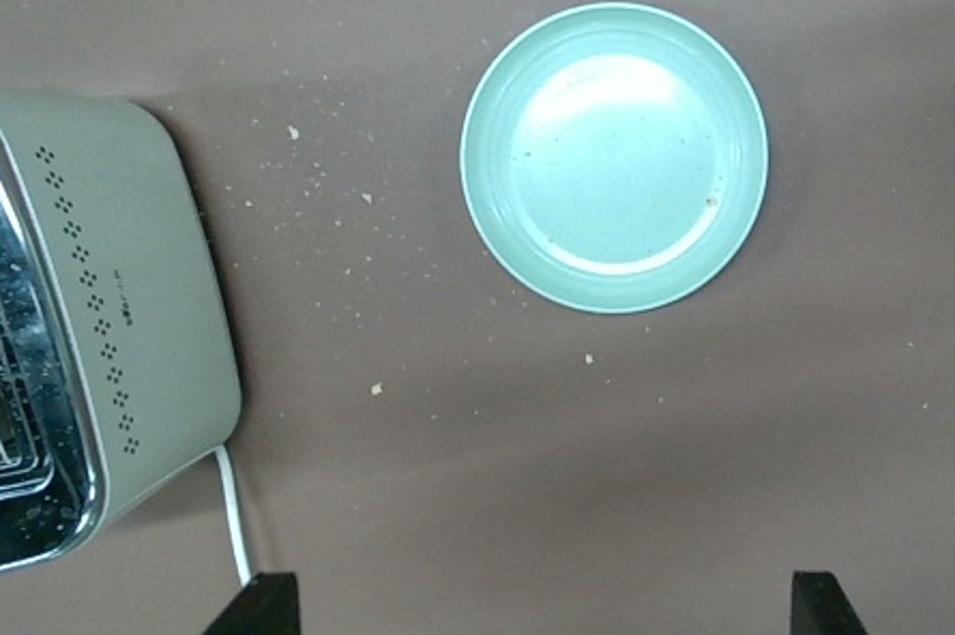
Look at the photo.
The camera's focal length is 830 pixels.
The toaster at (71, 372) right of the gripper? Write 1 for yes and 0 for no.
0
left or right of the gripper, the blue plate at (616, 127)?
My answer: right.
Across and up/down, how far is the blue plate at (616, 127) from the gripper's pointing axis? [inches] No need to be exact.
Go 1 inch to the right and 5 inches up.
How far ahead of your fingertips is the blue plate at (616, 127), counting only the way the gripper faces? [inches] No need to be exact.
Approx. 16 inches.
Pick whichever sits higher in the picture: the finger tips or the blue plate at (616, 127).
The blue plate at (616, 127) is higher in the picture.
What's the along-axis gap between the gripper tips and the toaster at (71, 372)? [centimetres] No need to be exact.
About 24 centimetres, forward only.
